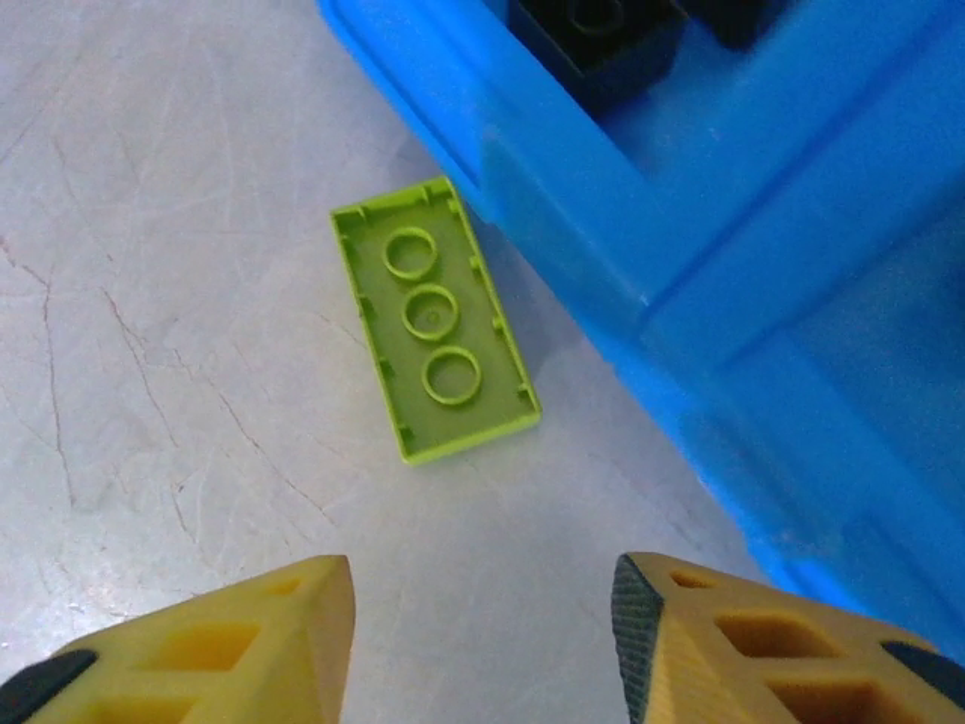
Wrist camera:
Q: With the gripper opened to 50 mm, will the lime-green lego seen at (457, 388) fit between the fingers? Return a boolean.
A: True
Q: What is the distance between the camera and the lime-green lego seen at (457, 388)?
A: Approximately 134 mm.
